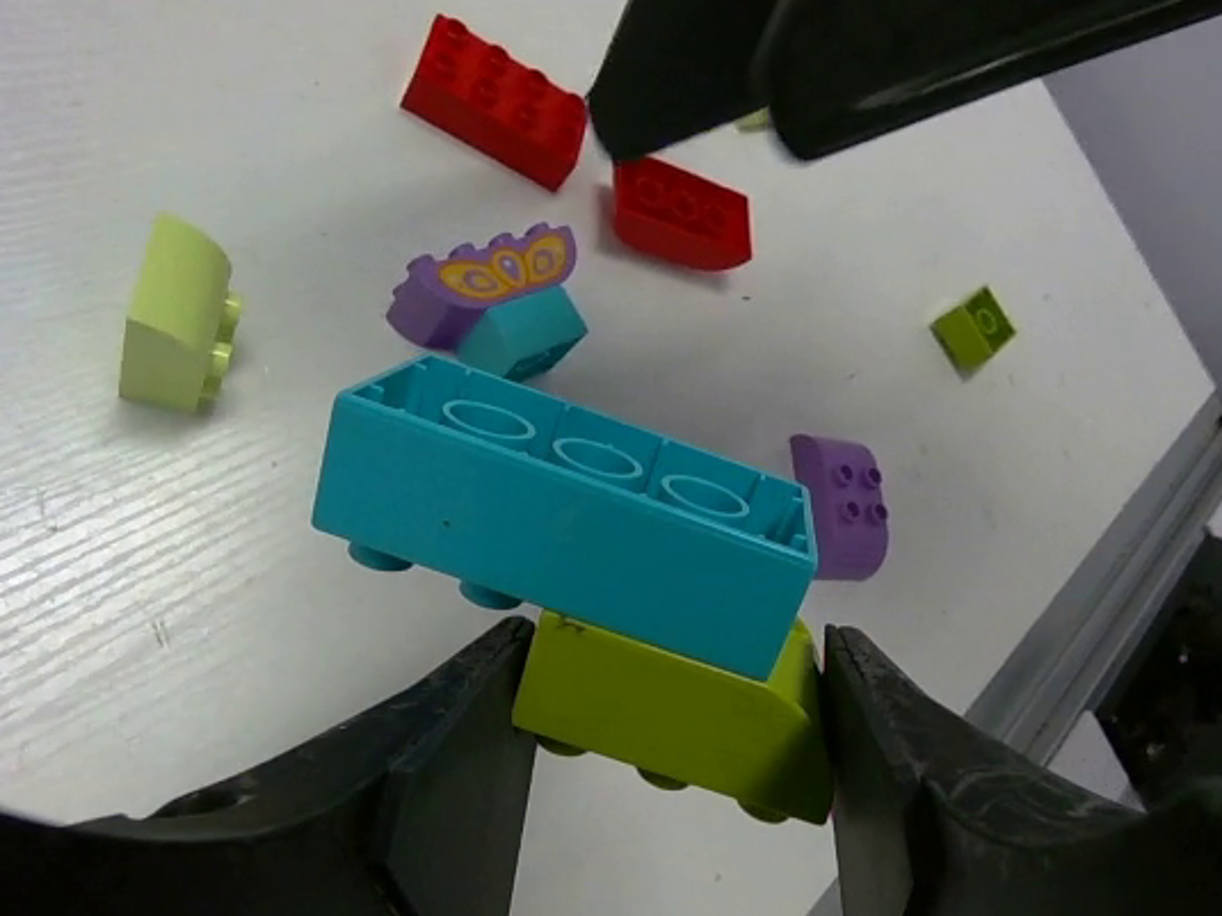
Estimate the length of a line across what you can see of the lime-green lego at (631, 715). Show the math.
Physical size: about 4.2 cm
Edges: (515, 711), (821, 722)
Apparent size = sqrt((821 - 515)^2 + (722 - 711)^2) = 306 px
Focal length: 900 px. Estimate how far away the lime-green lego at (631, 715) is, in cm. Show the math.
Depth = focal length * physical size / apparent size = 900 * 4.2 / 306 = 12.4 cm
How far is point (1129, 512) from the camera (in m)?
0.541
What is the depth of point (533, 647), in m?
0.120
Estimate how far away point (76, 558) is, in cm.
23.2
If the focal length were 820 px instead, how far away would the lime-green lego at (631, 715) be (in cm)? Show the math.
Depth = focal length * physical size / apparent size = 820 * 4.2 / 306 = 11.3 cm
